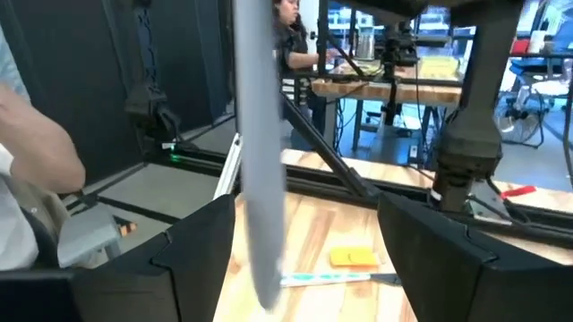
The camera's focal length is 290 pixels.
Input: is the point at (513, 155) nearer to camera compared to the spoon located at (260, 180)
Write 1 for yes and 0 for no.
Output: 0
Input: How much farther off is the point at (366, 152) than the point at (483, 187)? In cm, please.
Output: 204.4 cm.
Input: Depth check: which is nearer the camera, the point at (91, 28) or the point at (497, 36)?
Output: The point at (497, 36).
